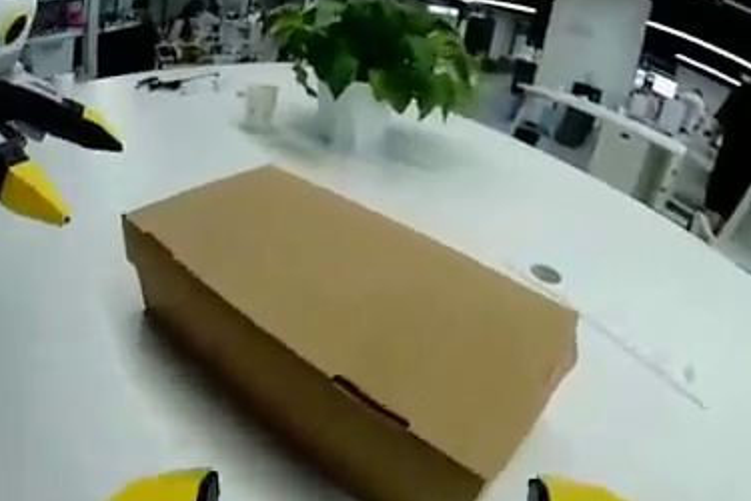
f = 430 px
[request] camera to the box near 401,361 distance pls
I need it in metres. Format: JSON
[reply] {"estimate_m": 0.199}
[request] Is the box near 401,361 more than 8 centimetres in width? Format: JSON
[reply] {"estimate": true}
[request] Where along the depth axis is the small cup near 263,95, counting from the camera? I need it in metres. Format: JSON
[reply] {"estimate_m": 0.760}
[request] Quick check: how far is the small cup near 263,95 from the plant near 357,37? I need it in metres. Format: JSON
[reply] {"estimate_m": 0.257}
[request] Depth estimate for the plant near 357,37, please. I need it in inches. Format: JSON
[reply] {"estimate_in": 23.1}
